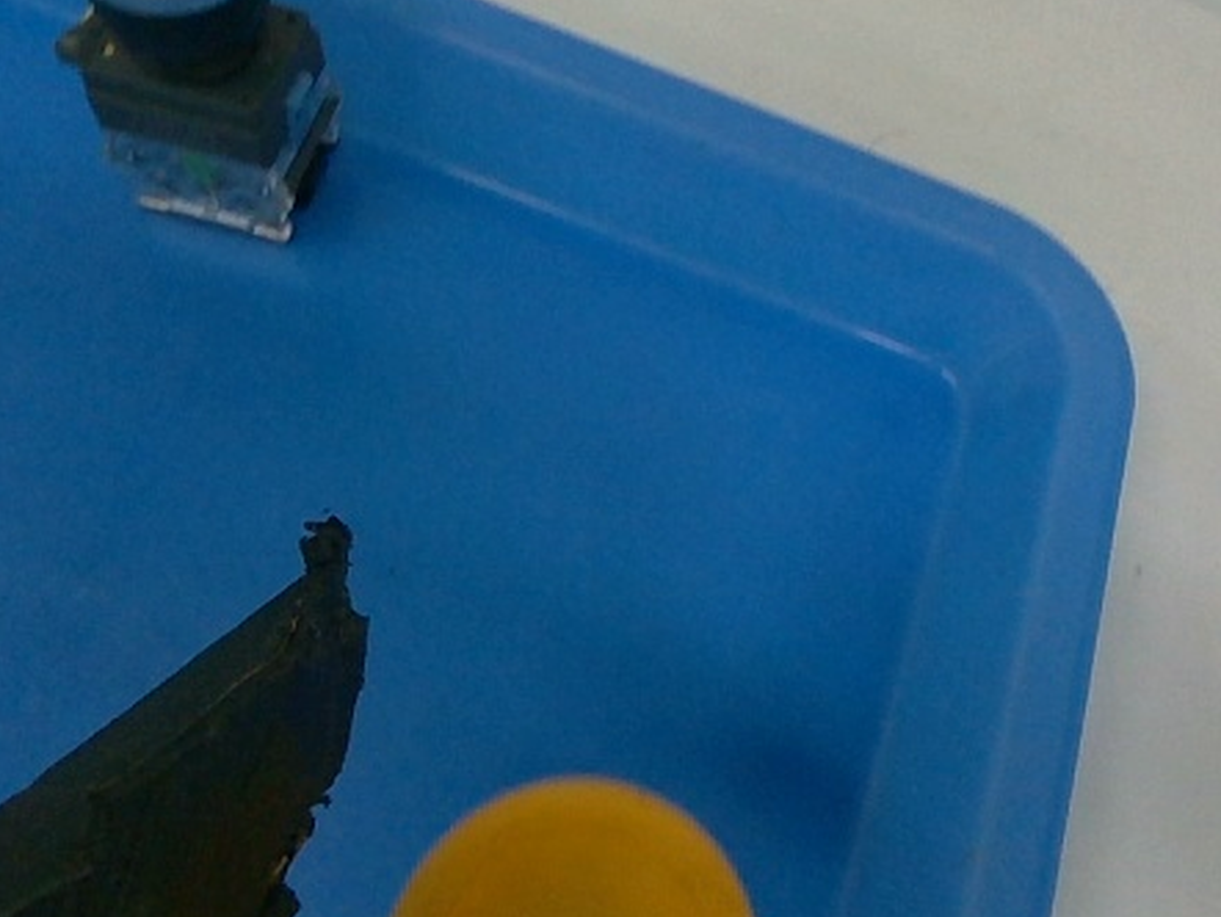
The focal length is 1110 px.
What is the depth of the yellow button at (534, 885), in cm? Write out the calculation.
True size ≈ 3.3 cm
Edges: (407, 885), (741, 885)
Apparent size = 741 − 407 = 334 px
Distance from the camera = focal length × true size ÷ apparent size = 1110 × 3.3 ÷ 334 = 11.0 cm
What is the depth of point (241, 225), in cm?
22.0
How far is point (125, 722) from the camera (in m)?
0.076
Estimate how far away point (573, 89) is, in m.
0.222
